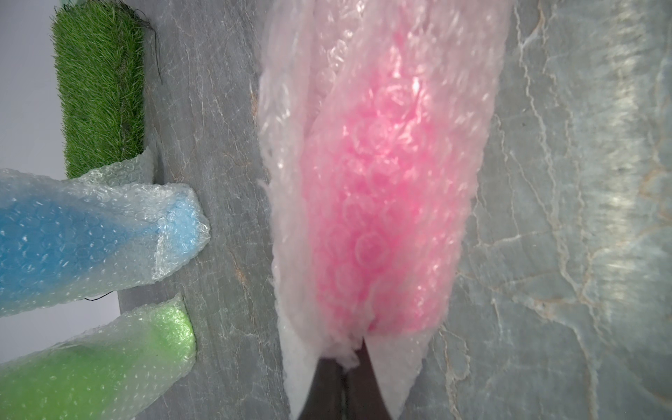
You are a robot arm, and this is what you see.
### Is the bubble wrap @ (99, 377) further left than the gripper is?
yes

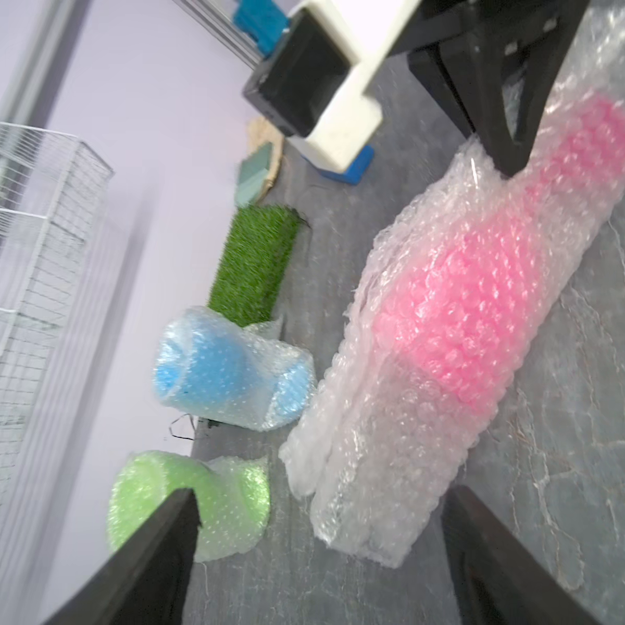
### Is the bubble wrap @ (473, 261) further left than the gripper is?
no

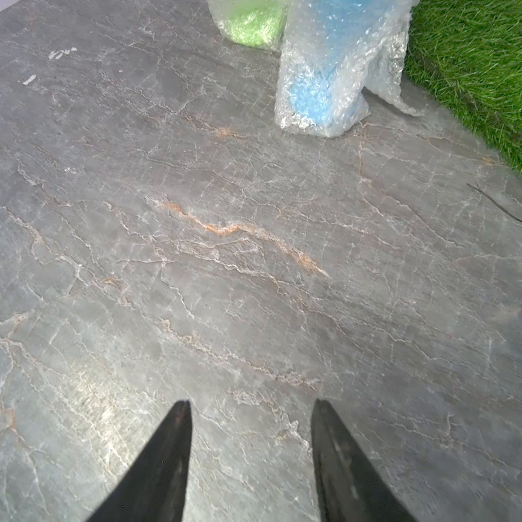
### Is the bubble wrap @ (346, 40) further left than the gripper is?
no

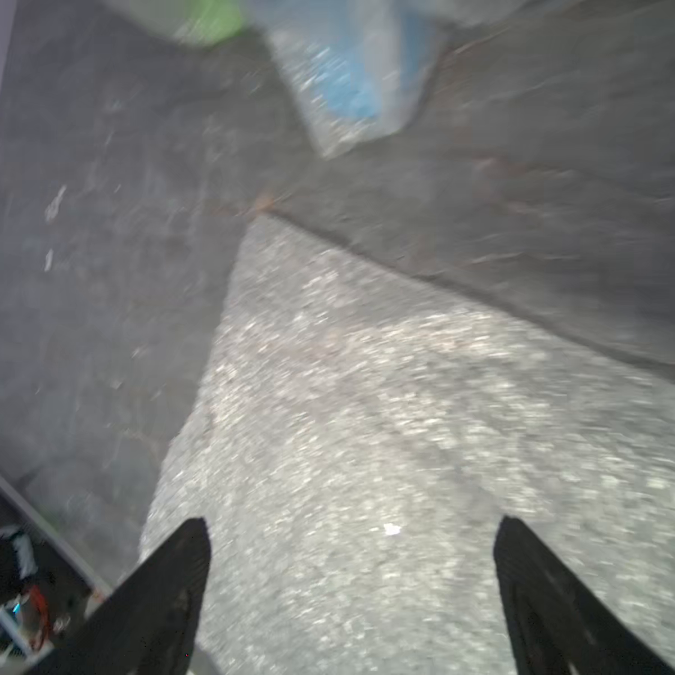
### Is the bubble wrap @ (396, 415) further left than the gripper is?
no

